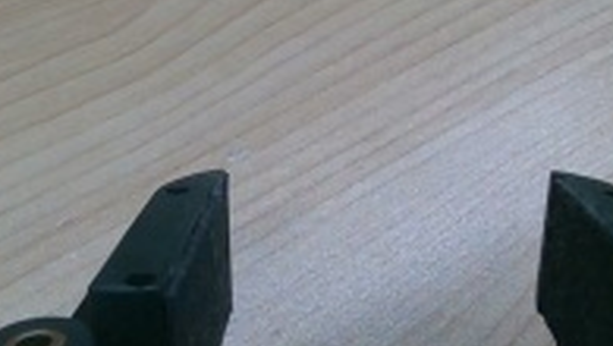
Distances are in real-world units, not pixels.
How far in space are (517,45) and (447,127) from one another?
3.2 centimetres

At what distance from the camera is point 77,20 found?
0.178m

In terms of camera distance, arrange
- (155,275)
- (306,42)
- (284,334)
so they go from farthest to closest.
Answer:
1. (306,42)
2. (284,334)
3. (155,275)

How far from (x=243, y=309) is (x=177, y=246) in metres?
0.054

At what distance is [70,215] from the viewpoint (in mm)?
143

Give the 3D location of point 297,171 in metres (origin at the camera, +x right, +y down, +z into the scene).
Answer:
(-0.002, 0.000, 0.147)

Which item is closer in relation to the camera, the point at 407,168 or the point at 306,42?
the point at 407,168

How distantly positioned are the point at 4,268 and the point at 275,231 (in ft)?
0.178

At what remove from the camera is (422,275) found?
13.2cm

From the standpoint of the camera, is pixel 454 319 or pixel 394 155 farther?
pixel 394 155

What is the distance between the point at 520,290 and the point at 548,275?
3.1 centimetres

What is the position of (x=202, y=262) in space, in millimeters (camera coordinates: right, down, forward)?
(-13, 11, 84)

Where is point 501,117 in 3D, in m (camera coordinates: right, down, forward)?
(0.044, -0.012, 0.153)

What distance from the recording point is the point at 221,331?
0.340 ft

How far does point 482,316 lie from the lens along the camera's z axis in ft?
0.415

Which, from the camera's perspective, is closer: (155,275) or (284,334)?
(155,275)

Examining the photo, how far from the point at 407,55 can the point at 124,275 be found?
11.0 centimetres

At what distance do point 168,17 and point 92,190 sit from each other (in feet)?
0.177

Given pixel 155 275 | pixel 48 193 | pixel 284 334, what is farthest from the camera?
pixel 48 193

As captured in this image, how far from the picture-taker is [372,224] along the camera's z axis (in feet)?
0.455

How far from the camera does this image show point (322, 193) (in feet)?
0.472

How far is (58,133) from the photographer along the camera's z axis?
0.512 ft

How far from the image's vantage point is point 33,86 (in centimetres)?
16.5
